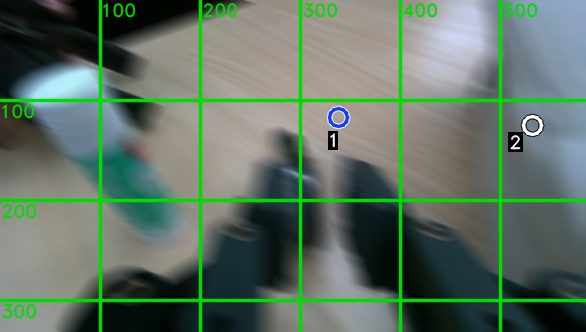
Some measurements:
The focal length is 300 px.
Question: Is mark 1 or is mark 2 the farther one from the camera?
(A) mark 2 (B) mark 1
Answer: B

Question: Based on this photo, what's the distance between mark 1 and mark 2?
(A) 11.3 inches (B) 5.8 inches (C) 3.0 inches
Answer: B

